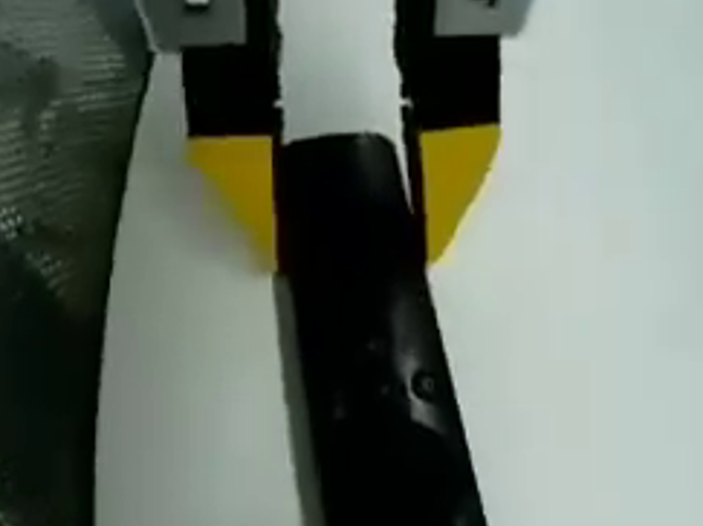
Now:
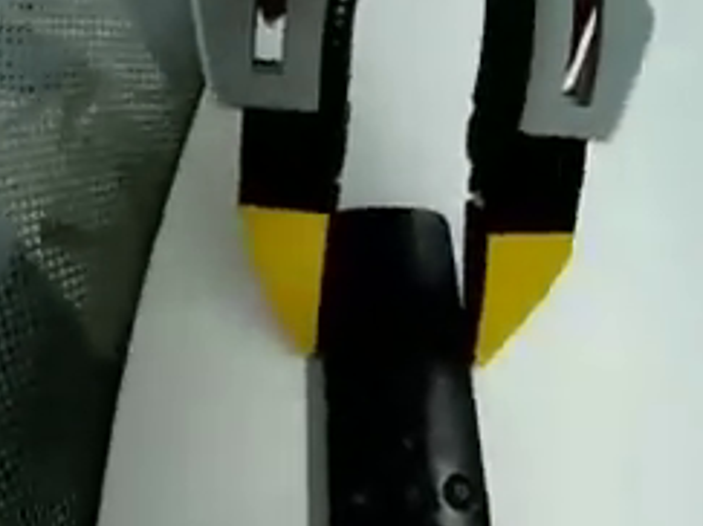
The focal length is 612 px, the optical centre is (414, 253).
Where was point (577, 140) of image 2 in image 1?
[490, 36]
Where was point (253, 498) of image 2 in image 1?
[233, 431]
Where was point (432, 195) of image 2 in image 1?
[372, 117]
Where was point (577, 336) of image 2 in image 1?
[534, 246]
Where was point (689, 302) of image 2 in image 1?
[645, 204]
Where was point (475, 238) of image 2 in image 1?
[412, 141]
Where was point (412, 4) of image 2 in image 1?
out of view
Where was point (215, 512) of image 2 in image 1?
[199, 449]
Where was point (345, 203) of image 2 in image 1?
[292, 132]
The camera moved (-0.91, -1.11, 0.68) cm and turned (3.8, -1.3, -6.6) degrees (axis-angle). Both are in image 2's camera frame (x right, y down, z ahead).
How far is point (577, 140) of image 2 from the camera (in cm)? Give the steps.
Match in image 1: (490, 36)
Lens distortion: too large to triangulate
Depth by eye ≈ 13.6 cm
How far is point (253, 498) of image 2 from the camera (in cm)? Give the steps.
Match in image 1: (233, 431)
Lens distortion: too large to triangulate
Depth by eye ≈ 14.6 cm
